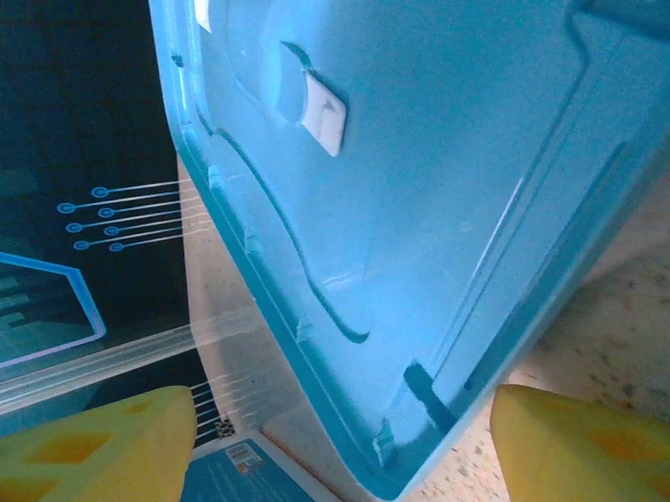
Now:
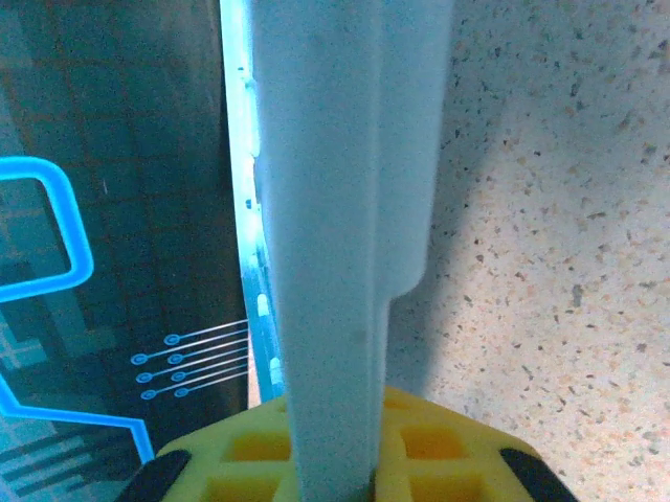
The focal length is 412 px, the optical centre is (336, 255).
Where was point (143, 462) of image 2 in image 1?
[85, 310]
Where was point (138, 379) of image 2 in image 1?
[68, 228]
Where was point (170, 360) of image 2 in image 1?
[100, 213]
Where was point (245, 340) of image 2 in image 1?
[178, 202]
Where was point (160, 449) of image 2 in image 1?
[102, 300]
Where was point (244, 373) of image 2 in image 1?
[180, 236]
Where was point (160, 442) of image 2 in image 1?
[101, 294]
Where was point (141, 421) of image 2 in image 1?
[77, 271]
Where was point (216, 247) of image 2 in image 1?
[138, 97]
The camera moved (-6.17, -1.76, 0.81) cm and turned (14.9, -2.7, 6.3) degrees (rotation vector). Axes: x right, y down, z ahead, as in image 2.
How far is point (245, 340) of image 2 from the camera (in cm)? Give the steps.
In image 1: (178, 202)
Lens distortion: small
Without the rotation = (178, 202) rotated by (-14.9, 2.7, -6.3) degrees = (200, 326)
Parallax in x = 200 - 245 = -45 px
Pixels from centre = 200 - 336 = -136 px
Depth = (focal length * move right - pixels from centre * move ahead) / parallax = (412 * (-6.17) - (-136) * 0.81) / (-45) = (-2542.04 - (-110.16)) / (-45) = -2431.88 / (-45) = 54.0 cm
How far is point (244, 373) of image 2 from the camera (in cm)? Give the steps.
In image 1: (180, 236)
Lens distortion: small
Without the rotation = (180, 236) rotated by (-14.9, 2.7, -6.3) degrees = (203, 360)
Parallax in x = 203 - 244 = -41 px
Pixels from centre = 203 - 336 = -133 px
Depth = (focal length * move right - pixels from centre * move ahead) / parallax = (412 * (-6.17) - (-133) * 0.81) / (-41) = (-2542.04 - (-107.73)) / (-41) = -2434.31 / (-41) = 59.4 cm
